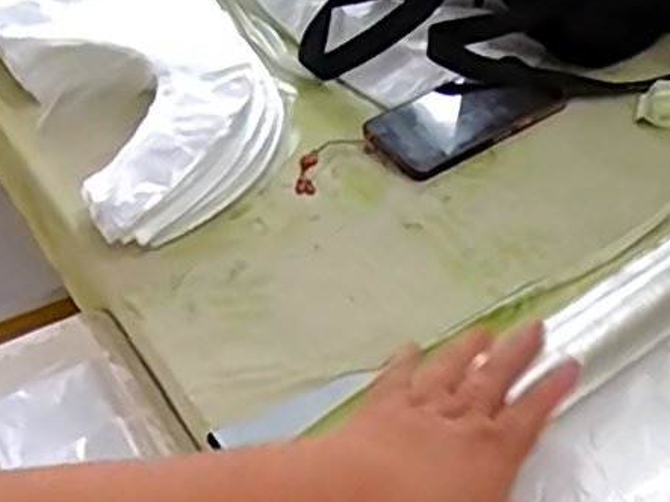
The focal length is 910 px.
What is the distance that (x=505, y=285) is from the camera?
0.601 meters

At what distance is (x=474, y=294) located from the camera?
1.963ft

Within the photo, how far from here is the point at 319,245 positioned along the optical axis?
2.164 feet

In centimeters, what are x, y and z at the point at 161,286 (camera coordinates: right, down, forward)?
(-11.8, 2.5, 64.6)

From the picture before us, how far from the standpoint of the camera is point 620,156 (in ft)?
2.229

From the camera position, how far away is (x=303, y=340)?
0.593m

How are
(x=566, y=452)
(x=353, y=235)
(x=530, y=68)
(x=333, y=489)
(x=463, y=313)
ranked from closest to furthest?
(x=333, y=489) → (x=566, y=452) → (x=463, y=313) → (x=353, y=235) → (x=530, y=68)

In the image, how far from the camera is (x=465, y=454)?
1.337 feet

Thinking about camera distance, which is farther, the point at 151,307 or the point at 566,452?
the point at 151,307

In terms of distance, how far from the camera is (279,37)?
876 millimetres

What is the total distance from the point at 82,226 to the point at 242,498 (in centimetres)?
41.4

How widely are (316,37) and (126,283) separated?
319 mm

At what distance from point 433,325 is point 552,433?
0.119m

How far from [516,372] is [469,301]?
12.2 centimetres

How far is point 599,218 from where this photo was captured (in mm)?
631

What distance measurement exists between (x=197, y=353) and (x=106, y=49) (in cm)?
34.0

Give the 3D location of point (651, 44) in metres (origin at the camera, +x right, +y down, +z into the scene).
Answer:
(0.281, -0.185, 0.788)

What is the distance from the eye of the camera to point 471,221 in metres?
0.658

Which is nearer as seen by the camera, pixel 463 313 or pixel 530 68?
pixel 463 313

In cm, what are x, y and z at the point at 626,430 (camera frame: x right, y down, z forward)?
(16.2, 10.0, 48.6)

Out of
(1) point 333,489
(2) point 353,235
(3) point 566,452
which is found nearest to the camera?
(1) point 333,489

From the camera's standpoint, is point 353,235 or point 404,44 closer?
point 353,235

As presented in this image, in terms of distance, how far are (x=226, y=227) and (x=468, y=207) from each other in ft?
0.585
